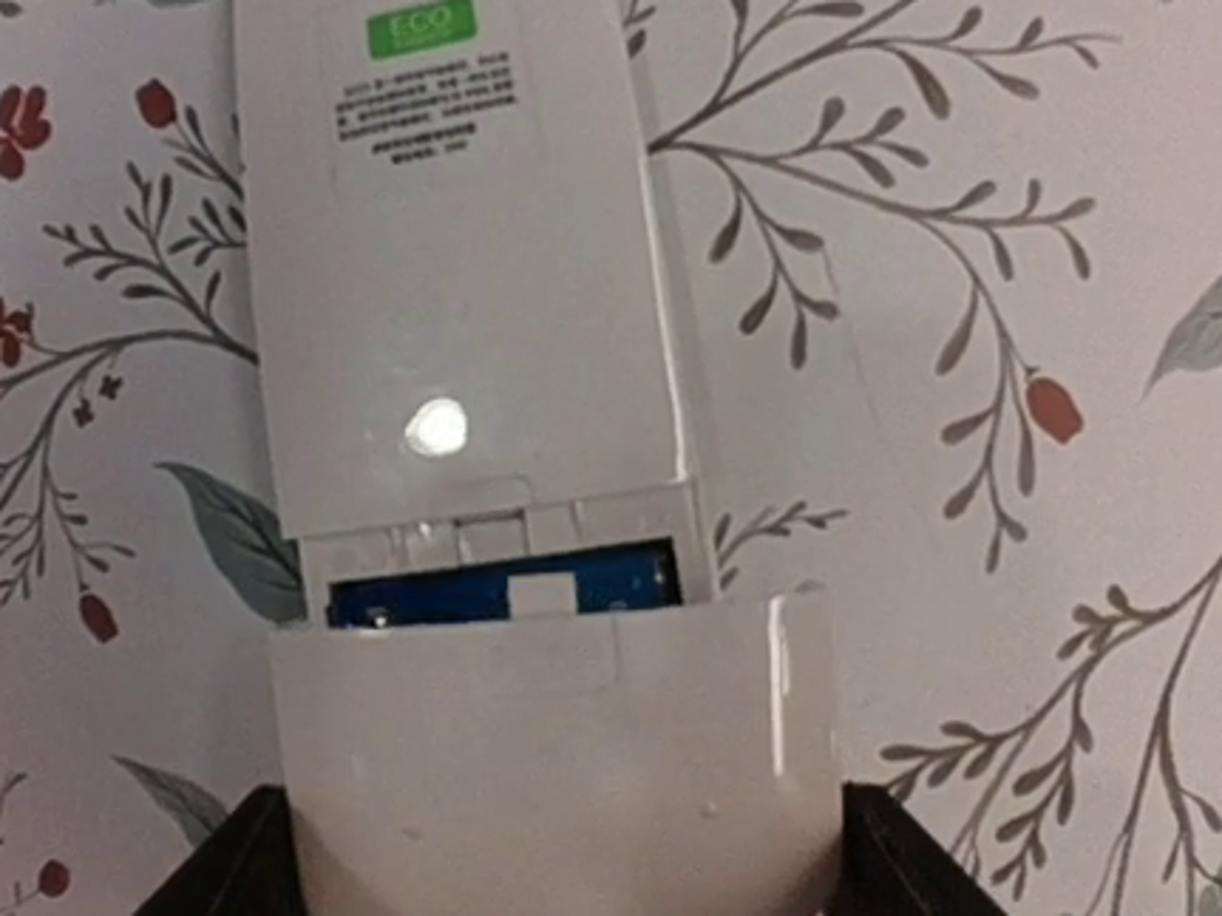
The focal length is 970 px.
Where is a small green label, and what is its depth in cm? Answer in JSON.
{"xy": [435, 24], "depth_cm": 12.4}
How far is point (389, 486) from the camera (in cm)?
12.0
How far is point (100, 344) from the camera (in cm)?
14.1
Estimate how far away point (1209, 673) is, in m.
0.121
